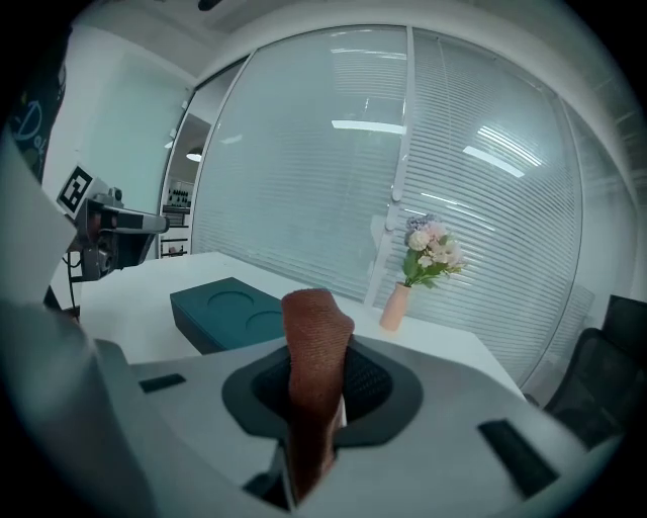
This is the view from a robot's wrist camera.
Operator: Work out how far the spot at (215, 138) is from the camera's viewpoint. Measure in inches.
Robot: That's 26.6 in.
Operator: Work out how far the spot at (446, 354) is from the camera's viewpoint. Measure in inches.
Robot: That's 11.4 in.
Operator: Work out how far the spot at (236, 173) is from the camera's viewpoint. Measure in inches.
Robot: That's 25.5 in.
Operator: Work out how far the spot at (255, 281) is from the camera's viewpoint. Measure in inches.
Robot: That's 19.7 in.
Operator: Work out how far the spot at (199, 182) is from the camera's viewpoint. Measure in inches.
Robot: That's 29.1 in.
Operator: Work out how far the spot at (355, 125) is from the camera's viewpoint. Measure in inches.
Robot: That's 18.2 in.
